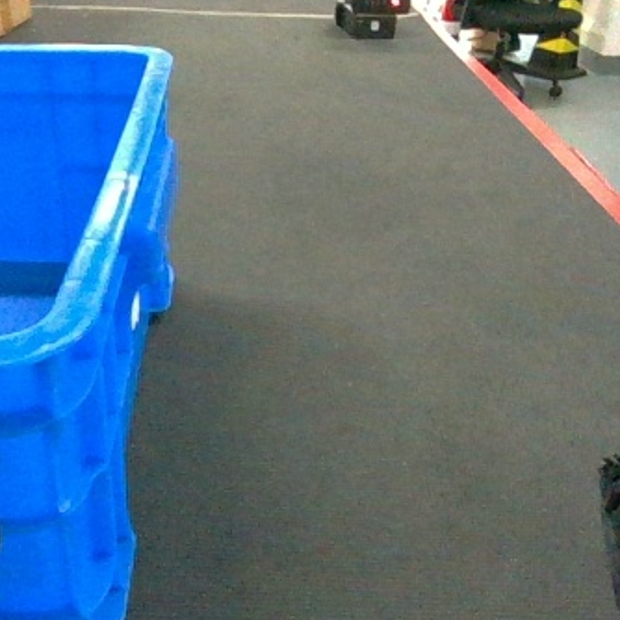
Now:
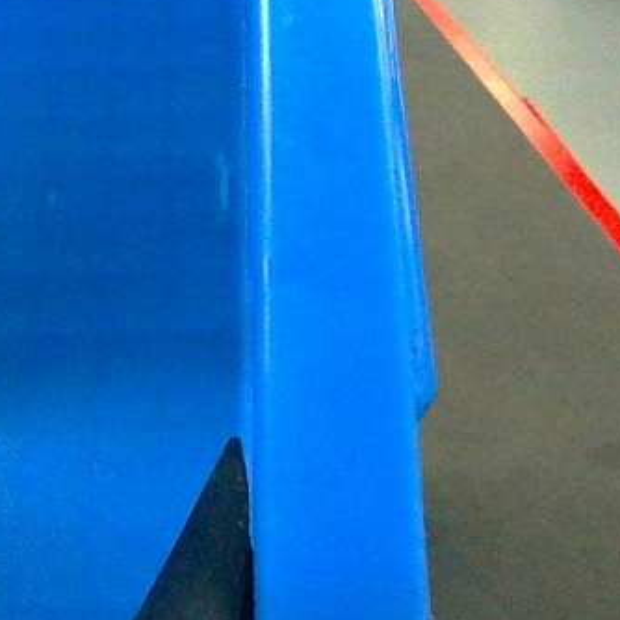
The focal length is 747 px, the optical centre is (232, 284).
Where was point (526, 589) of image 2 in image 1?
[534, 498]
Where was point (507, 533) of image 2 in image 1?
[520, 455]
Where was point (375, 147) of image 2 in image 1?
moved
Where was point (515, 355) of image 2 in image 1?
[542, 328]
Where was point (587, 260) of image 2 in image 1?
out of view
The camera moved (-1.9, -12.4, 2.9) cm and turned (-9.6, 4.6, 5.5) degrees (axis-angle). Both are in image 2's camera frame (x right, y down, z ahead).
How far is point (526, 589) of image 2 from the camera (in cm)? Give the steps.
Match in image 1: (534, 498)
Lens distortion: small
Corrected for the turn = (534, 498) rotated by (9.6, -4.6, -5.5) degrees = (471, 339)
Shift in y = 339 - 589 = -250 px
Pixels from centre = 339 - 284 = 55 px
Depth = (focal length * move down - pixels from centre * move ahead) / shift = (747 * (-12.4) - 55 * 2.9) / (-250) = (-9262.8 - 159.5) / (-250) = -9422.3 / (-250) = 37.7 cm
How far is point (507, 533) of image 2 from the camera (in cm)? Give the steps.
Match in image 1: (520, 455)
Lens distortion: small
Corrected for the turn = (520, 455) rotated by (9.6, -4.6, -5.5) degrees = (456, 300)
Shift in y = 300 - 533 = -233 px
Pixels from centre = 300 - 284 = 16 px
Depth = (focal length * move down - pixels from centre * move ahead) / shift = (747 * (-12.4) - 16 * 2.9) / (-233) = (-9262.8 - 46.4) / (-233) = -9309.2 / (-233) = 40.0 cm
